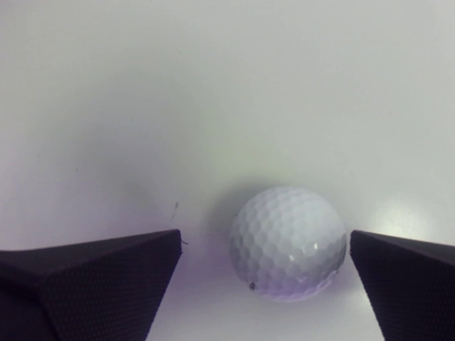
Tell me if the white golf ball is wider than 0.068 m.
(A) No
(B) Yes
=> A
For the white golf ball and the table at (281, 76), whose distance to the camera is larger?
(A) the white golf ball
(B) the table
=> B
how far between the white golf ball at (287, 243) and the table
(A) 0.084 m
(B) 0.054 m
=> A
